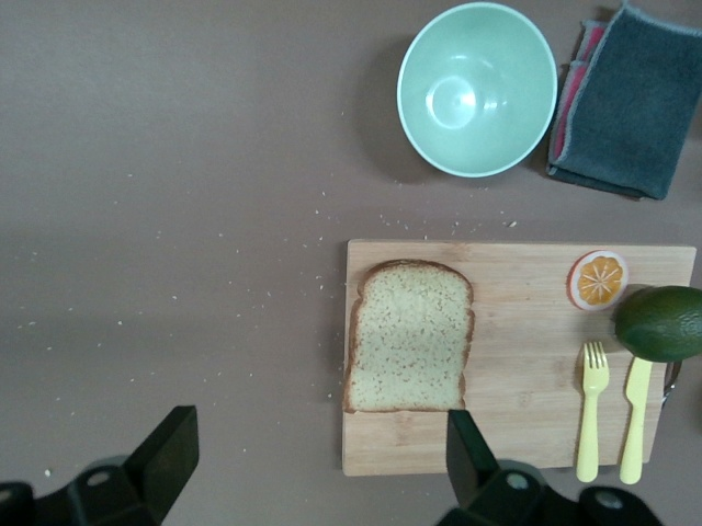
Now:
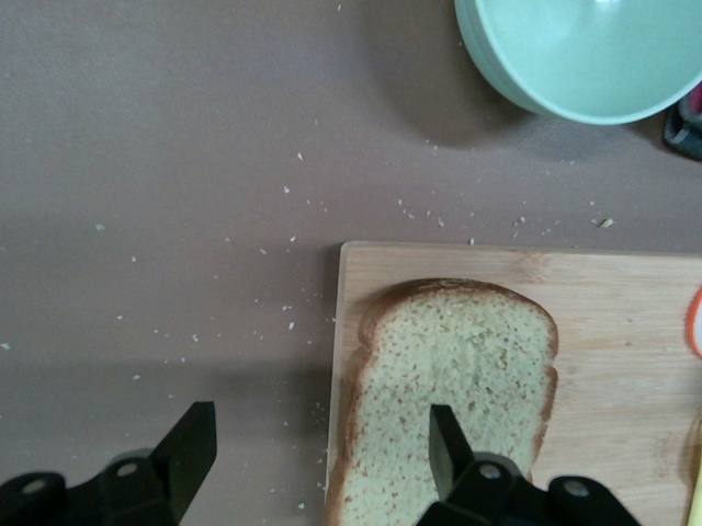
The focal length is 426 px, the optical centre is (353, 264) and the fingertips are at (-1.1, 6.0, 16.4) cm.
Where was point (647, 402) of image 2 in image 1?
[546, 336]
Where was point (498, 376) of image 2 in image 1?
[437, 314]
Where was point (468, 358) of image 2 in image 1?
[419, 304]
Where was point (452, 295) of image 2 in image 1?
[406, 267]
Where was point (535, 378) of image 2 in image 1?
[460, 316]
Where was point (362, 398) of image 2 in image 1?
[359, 324]
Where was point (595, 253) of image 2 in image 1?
[500, 243]
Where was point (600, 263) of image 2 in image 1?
[504, 249]
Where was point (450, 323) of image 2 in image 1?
[406, 283]
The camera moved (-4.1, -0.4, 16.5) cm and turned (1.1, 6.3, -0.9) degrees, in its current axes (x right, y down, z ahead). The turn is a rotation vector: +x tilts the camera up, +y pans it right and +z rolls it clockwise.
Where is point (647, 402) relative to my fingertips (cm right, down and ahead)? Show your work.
In image 1: (546, 336)
Lens distortion: small
With the camera's turn undone = (546, 336) rotated by (-1.1, -6.3, 0.9) degrees = (491, 344)
Disparity in x = 491 - 647 = -156 px
Pixels from centre = 491 - 353 = 138 px
Depth = (focal length × move right - pixels from centre × move ahead) / disparity = (426 × (-4.1) - 138 × 16.5) / (-156) = (-1746.6 - 2277) / (-156) = -4023.6 / (-156) = 25.8 cm
Right of the camera ≈ 18.0 cm
Down from the camera ≈ 8.5 cm
From the fingertips = (right, down, depth) - fingertips = (18.0, 8.5, 25.8) - (-1.1, 6.0, 16.4) = (19.1, 2.5, 9.4) cm
Between the fingers? no
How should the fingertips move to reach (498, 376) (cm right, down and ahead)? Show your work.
In image 1: (437, 314)
Lens distortion: small
With the camera's turn undone = (437, 314) rotated by (-1.1, -6.3, 0.9) degrees = (388, 322)
Disparity in x = 388 - 498 = -110 px
Pixels from centre = 388 - 353 = 35 px
Depth = (focal length × move right - pixels from centre × move ahead) / disparity = (426 × (-4.1) - 35 × 16.5) / (-110) = (-1746.6 - 577.5) / (-110) = -2324.1 / (-110) = 21.1 cm
Right of the camera = (x - centre x) × depth / focal length = (498 - 353) × 21.1 / 426 = 7.2 cm
Down from the camera = (y - centre y) × depth / focal length = (376 - 264) × 21.1 / 426 = 5.5 cm
From the fingertips = (right, down, depth) - fingertips = (7.2, 5.5, 21.1) - (-1.1, 6.0, 16.4) = (8.3, -0.5, 4.7) cm
Between the fingers? no
